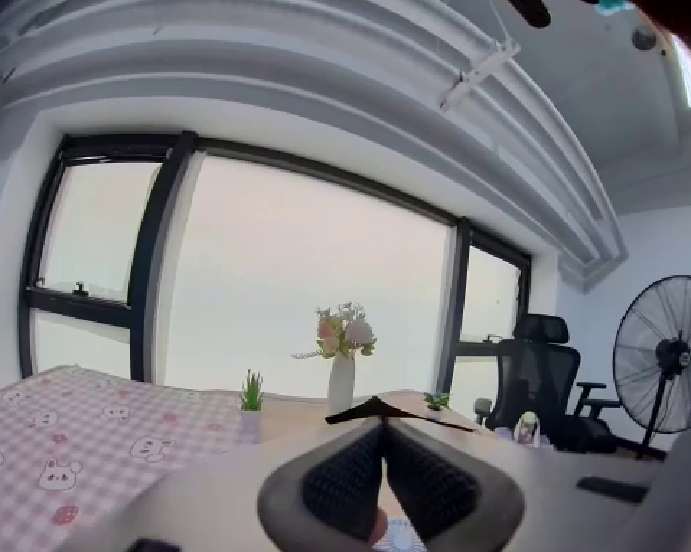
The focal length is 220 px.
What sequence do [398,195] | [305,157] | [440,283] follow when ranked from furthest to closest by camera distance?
[440,283] → [398,195] → [305,157]

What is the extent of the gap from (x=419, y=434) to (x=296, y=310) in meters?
1.047

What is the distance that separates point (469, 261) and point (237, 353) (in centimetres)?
153.1

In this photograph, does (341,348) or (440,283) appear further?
(440,283)

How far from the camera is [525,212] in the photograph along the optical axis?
1.207 meters

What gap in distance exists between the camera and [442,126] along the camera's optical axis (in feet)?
3.091

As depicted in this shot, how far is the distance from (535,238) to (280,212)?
67.47 inches

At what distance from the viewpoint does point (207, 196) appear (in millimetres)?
1020

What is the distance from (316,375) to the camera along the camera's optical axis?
1.062m

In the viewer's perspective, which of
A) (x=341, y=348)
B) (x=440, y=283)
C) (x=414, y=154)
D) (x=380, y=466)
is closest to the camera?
(x=380, y=466)

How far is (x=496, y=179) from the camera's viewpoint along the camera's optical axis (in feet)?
3.648

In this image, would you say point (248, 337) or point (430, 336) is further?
point (430, 336)

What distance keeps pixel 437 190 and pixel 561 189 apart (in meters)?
0.858

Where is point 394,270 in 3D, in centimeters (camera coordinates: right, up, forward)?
(28.3, 3.7, 125.1)

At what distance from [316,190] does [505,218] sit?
1158mm

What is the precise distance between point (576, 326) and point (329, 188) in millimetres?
2633

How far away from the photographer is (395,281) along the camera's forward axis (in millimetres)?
1244

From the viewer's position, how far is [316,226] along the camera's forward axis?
3.782 ft

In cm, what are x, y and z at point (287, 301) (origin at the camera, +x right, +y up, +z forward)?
(-28.6, -12.4, 107.2)

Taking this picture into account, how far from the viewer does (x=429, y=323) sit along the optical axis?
1.284 meters

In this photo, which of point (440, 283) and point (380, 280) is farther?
point (440, 283)

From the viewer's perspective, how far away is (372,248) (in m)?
1.226

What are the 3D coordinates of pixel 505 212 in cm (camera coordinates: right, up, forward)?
(96.9, 43.2, 112.9)
